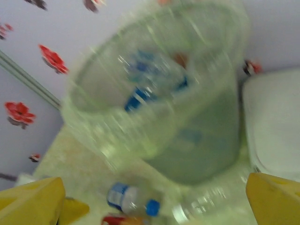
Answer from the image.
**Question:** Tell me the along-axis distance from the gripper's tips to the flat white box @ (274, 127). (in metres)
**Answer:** 0.201

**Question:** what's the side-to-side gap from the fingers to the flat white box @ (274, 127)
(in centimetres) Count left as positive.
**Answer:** -20.8

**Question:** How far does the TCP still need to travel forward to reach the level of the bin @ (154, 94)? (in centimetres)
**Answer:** 22.8

